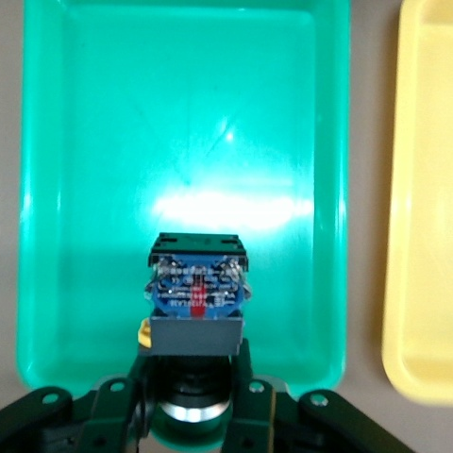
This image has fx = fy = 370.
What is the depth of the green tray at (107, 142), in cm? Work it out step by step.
Actual size: about 24.8 cm
Opposite edges: (20, 195), (347, 198)
Size in pixels = sqrt((347 - 20)^2 + (198 - 195)^2) = 327 px
Distance from the camera = focal length * actual size / size in pixels = 370 * 24.8 / 327 = 28.1 cm
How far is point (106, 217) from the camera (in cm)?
29.9
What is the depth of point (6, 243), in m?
0.298
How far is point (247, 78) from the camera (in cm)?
30.4
